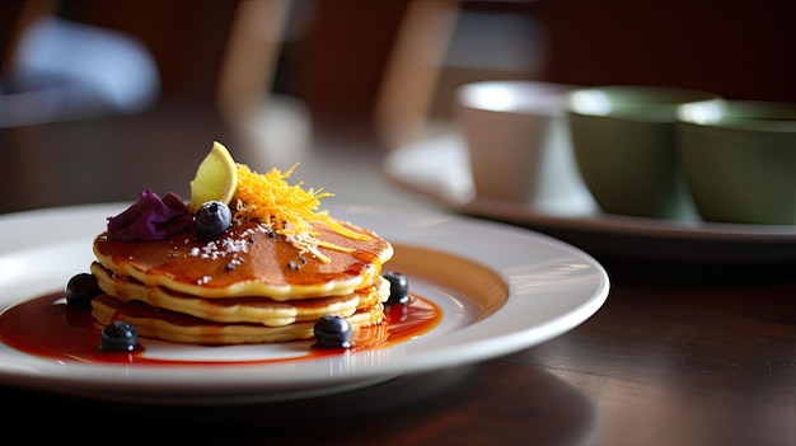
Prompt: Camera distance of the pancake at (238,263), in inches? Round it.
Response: roughly 23 in

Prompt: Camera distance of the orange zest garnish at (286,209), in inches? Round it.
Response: roughly 25 in

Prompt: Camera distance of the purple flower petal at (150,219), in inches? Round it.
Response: roughly 24 in

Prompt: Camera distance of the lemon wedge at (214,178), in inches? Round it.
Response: roughly 25 in

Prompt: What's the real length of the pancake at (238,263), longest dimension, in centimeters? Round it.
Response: roughly 10 cm

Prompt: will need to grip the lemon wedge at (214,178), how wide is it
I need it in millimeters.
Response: roughly 16 mm

